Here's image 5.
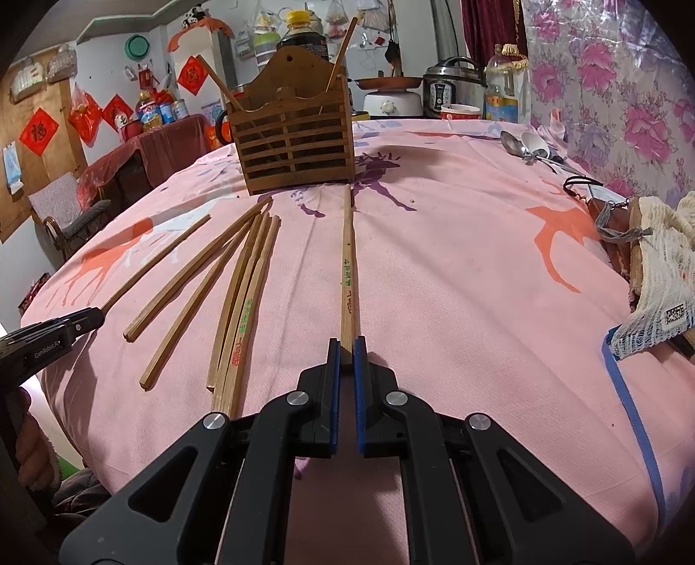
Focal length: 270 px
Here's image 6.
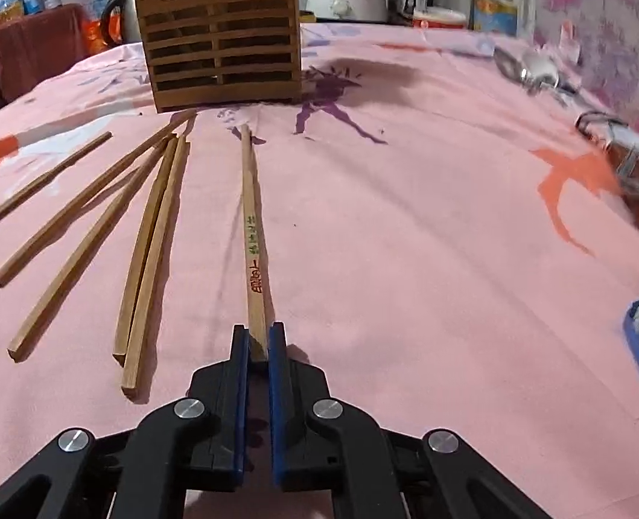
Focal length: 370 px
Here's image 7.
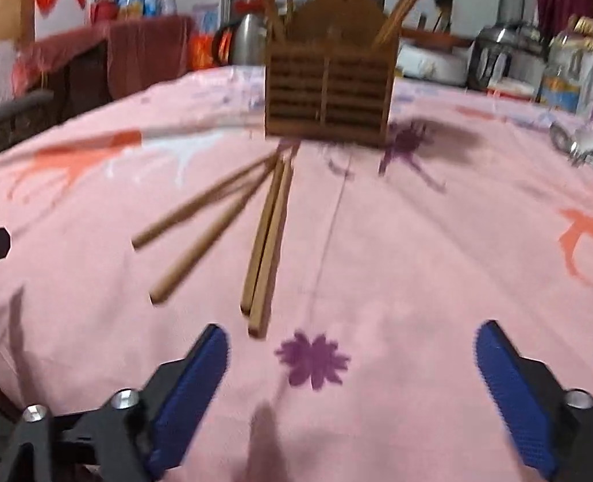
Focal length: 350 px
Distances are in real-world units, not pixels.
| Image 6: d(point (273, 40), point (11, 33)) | 179 cm |
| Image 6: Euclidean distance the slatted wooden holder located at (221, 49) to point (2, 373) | 30 cm |
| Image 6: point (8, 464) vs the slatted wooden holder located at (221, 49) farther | The slatted wooden holder located at (221, 49) |
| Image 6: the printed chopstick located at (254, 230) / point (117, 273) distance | 7 cm |
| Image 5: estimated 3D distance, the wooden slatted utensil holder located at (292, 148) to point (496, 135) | 51 cm |
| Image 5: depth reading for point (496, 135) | 50 cm |
